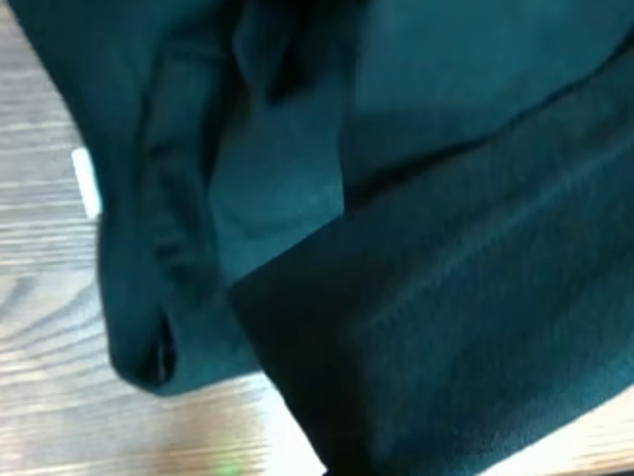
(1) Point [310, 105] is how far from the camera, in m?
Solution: 0.216 m
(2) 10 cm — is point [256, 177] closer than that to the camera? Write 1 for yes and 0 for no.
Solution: 0
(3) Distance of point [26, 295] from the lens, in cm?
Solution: 26.4 cm
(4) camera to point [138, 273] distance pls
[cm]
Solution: 24.7 cm
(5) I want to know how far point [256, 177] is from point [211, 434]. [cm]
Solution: 16.1 cm
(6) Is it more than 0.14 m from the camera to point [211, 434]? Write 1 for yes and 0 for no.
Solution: 1
